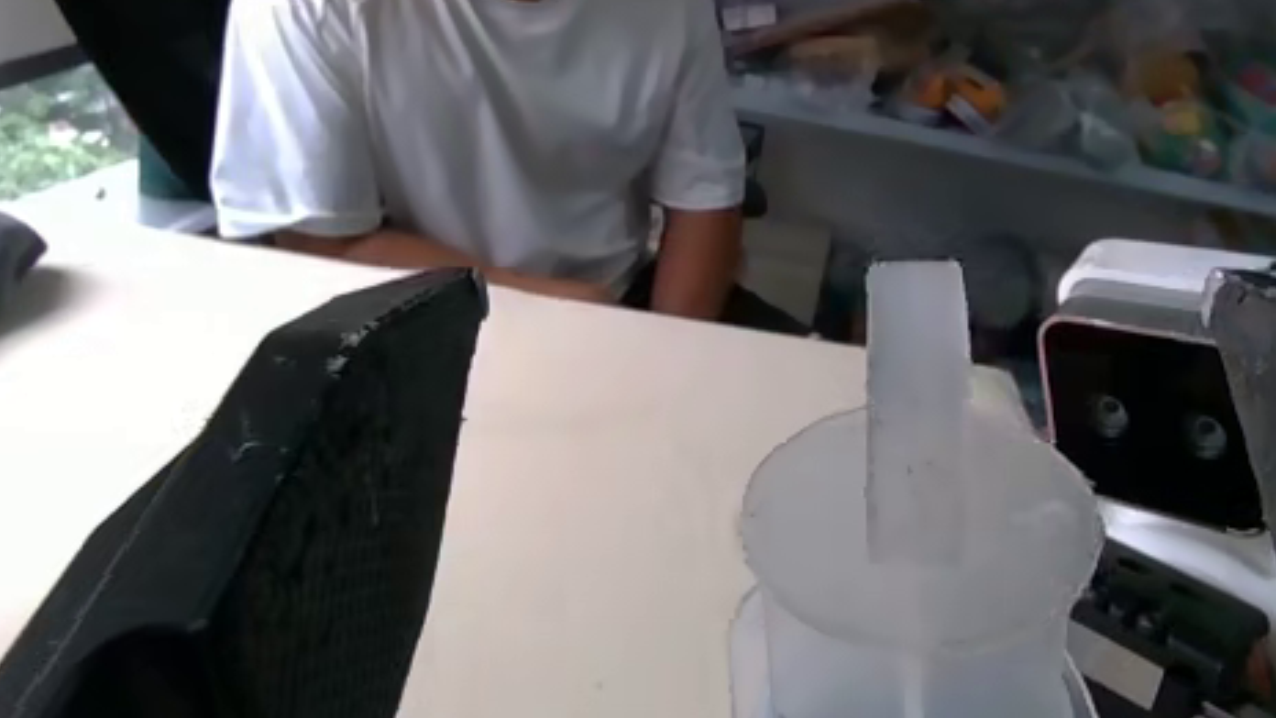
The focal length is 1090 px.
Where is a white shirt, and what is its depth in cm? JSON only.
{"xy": [397, 97], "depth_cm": 92.8}
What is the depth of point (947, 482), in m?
0.101
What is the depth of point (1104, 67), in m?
1.629
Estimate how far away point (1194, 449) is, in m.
0.183
